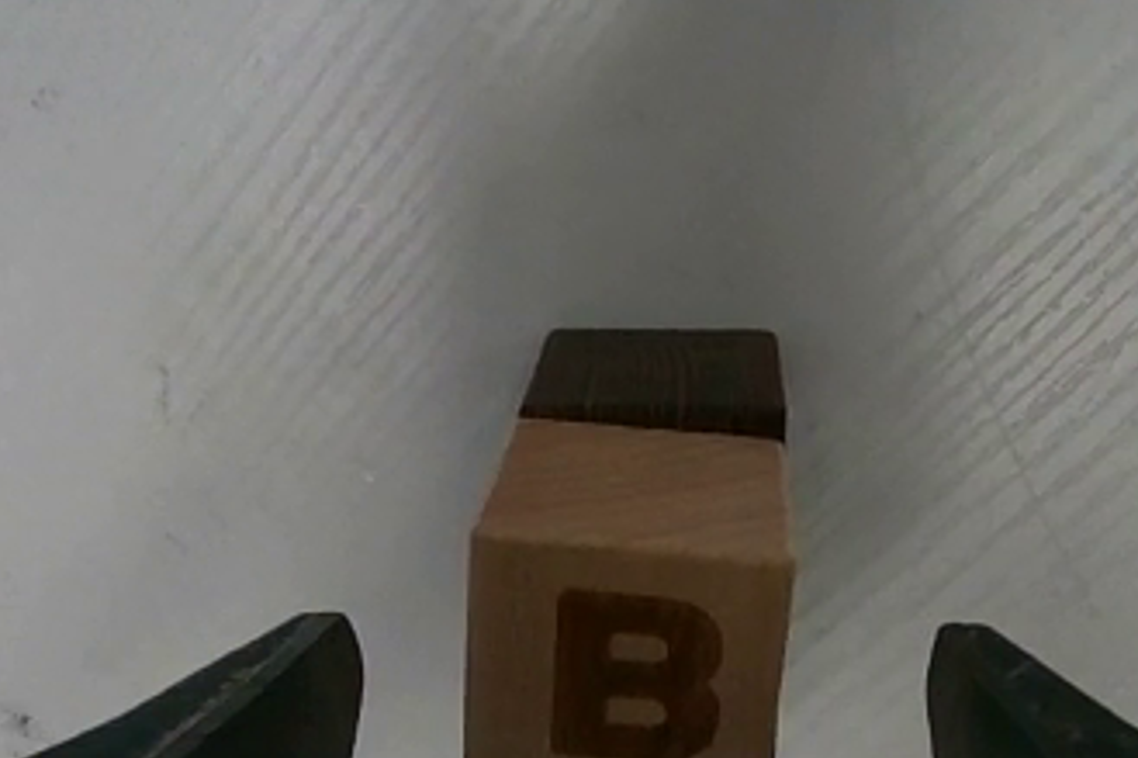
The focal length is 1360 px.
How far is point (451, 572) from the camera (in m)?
0.189
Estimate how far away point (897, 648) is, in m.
0.192
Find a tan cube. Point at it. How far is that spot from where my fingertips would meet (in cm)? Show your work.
Where the fingertips would meet: pixel (641, 649), depth ≈ 14.9 cm
Tan cube: pixel (631, 562), depth ≈ 12.2 cm
Ahead = object depth − fingertip depth = 12.2 − 14.9 = -2.7 cm
Right of the fingertips ≈ 0.0 cm
Down from the fingertips ≈ -1.1 cm
Straight-line distance = √(ahead² + right² + down²) = √((-2.7)² + 0.0² + (-1.1)²) = 2.9 cm
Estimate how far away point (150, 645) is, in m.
0.195
